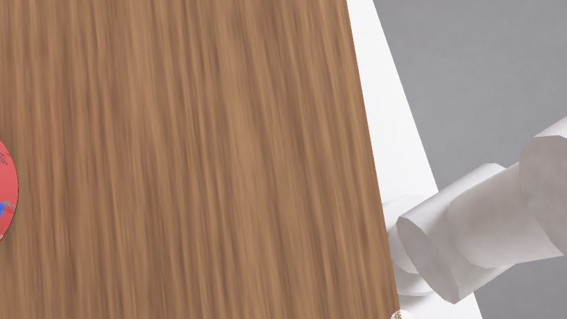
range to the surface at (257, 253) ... 9.9 inches
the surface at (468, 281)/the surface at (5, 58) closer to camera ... the surface at (5, 58)
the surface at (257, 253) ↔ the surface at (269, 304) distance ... 0.8 inches
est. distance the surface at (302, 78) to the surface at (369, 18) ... 22.4 inches
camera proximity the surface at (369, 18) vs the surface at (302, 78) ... the surface at (302, 78)
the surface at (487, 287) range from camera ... 61.1 inches
